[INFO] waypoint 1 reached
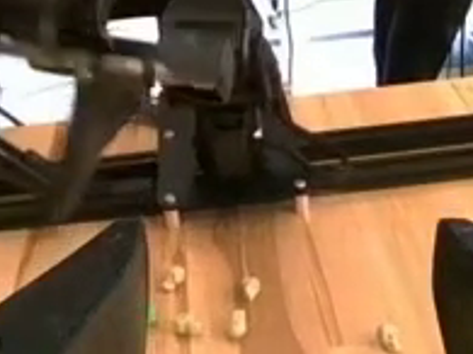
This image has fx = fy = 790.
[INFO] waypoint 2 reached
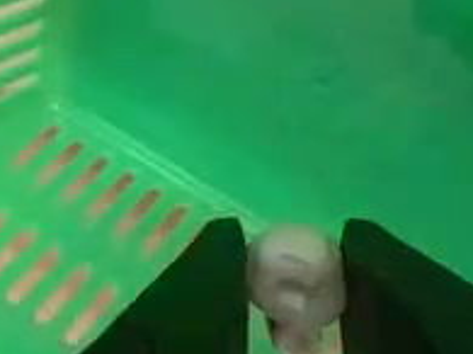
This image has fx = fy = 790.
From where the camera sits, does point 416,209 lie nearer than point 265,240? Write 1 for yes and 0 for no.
0

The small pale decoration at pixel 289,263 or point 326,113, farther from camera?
point 326,113

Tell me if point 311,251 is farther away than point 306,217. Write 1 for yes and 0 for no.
0

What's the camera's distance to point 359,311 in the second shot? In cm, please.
9.2 cm

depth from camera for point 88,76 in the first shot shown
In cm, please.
34.7 cm

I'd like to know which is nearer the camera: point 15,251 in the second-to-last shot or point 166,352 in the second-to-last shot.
point 166,352 in the second-to-last shot

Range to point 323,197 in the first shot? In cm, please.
66.5 cm

